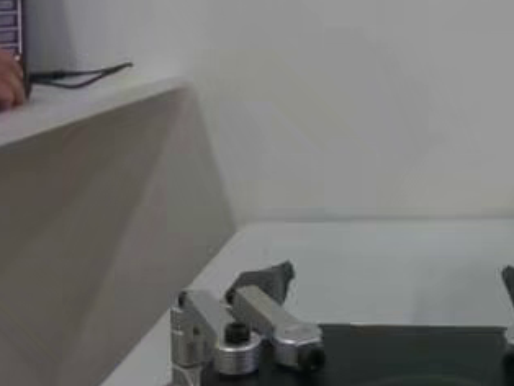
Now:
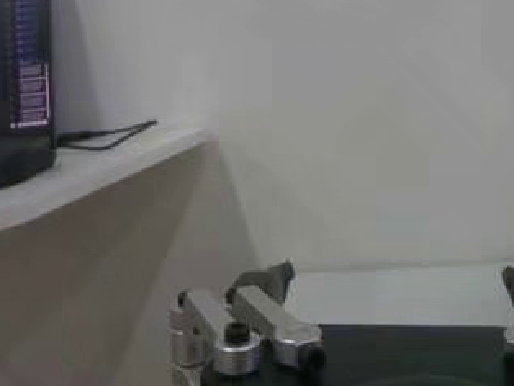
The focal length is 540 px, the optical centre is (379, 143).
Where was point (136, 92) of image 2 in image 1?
[112, 33]
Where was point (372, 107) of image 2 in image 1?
[350, 59]
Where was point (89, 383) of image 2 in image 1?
[59, 323]
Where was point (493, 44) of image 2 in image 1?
[474, 2]
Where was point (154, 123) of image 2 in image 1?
[129, 65]
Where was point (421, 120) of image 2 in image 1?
[398, 75]
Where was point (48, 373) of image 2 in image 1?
[18, 312]
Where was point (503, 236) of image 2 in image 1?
[473, 195]
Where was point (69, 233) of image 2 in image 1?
[41, 173]
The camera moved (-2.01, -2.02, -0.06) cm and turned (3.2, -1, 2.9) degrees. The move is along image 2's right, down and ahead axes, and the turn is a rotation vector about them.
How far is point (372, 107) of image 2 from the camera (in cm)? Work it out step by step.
In image 1: (350, 59)
Lens distortion: small
Corrected for the turn = (350, 59) rotated by (-3.2, 1, -2.9) degrees = (356, 91)
Shift in x = 356 - 372 = -16 px
Pixels from centre = 356 - 379 = -23 px
Depth = (focal length * move right - pixels from centre * move ahead) / shift = (540 * (-2.01) - (-23) * (-0.06)) / (-16) = (-1085.4 - 1.38) / (-16) = -1086.78 / (-16) = 67.9 cm
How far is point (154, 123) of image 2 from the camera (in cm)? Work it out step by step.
In image 1: (129, 65)
Lens distortion: small
Corrected for the turn = (129, 65) rotated by (-3.2, 1, -2.9) degrees = (139, 108)
Shift in x = 139 - 154 = -15 px
Pixels from centre = 139 - 379 = -240 px
Depth = (focal length * move right - pixels from centre * move ahead) / shift = (540 * (-2.01) - (-240) * (-0.06)) / (-15) = (-1085.4 - 14.4) / (-15) = -1099.8 / (-15) = 73.3 cm
